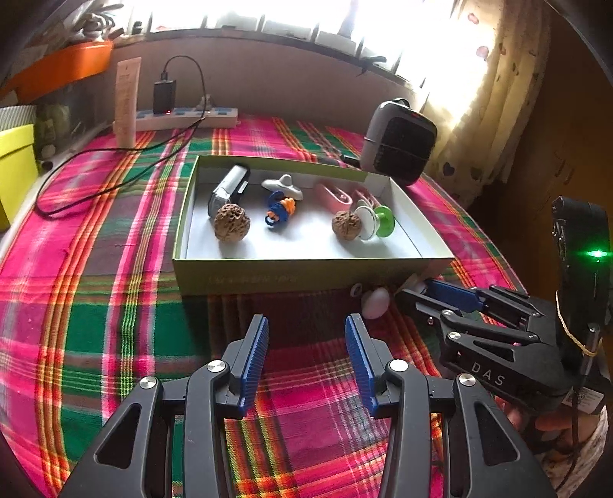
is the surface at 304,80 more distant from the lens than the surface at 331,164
Yes.

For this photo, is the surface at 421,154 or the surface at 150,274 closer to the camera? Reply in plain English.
Between the surface at 421,154 and the surface at 150,274, the lens is nearest to the surface at 150,274.

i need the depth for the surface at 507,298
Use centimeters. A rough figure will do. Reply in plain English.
Measured from the camera, the surface at 507,298 is 14 centimetres away.

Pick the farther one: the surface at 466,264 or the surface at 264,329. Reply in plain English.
Given the surface at 466,264 and the surface at 264,329, the farther one from the lens is the surface at 466,264.

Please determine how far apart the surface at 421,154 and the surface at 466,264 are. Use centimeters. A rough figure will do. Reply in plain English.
The distance separating the surface at 421,154 and the surface at 466,264 is roughly 19 centimetres.

